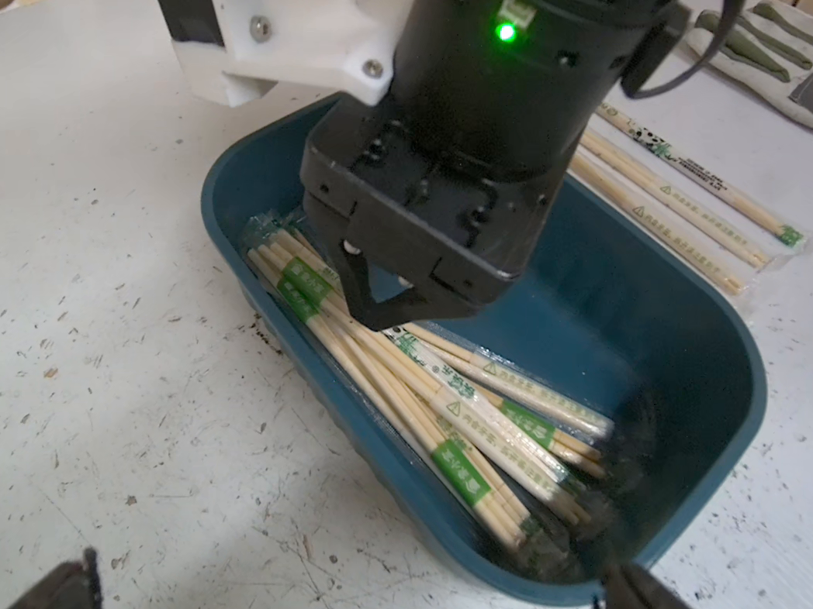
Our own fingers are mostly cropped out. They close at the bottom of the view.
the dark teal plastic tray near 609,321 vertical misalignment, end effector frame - 5 centimeters down
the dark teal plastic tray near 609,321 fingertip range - 22 centimeters
